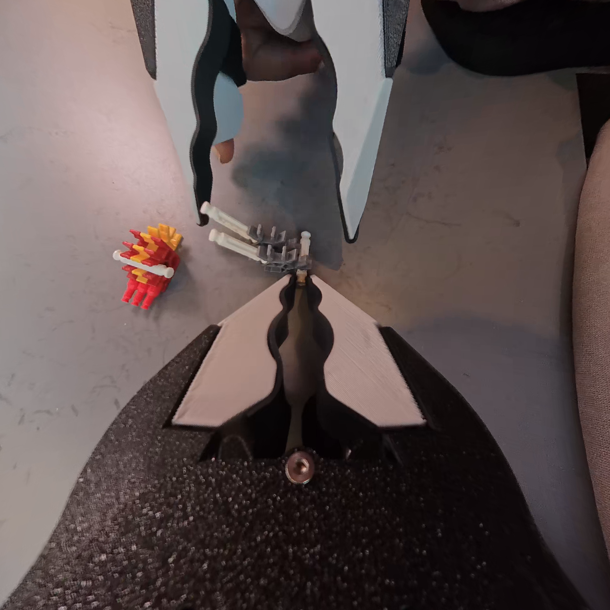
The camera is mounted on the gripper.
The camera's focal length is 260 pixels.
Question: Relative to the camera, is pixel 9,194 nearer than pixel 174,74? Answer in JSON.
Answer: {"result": false}

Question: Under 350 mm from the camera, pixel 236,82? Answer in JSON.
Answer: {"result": true}

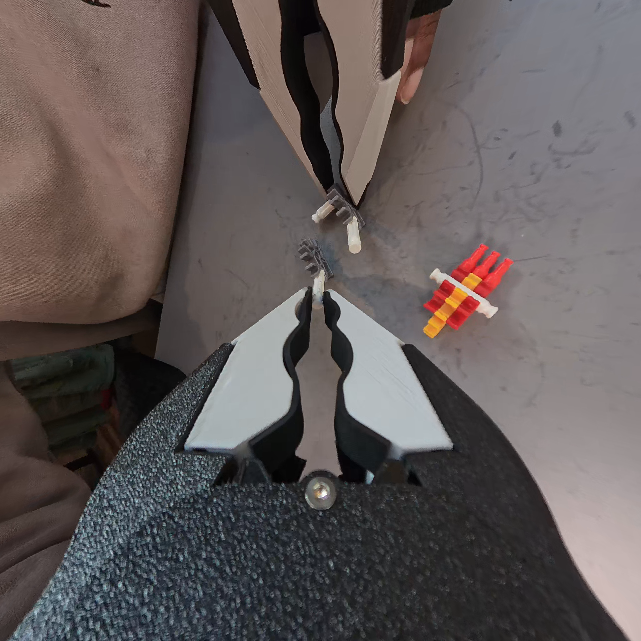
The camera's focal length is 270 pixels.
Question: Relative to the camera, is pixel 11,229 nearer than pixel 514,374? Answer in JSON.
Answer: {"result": false}

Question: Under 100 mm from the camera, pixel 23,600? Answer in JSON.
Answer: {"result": false}

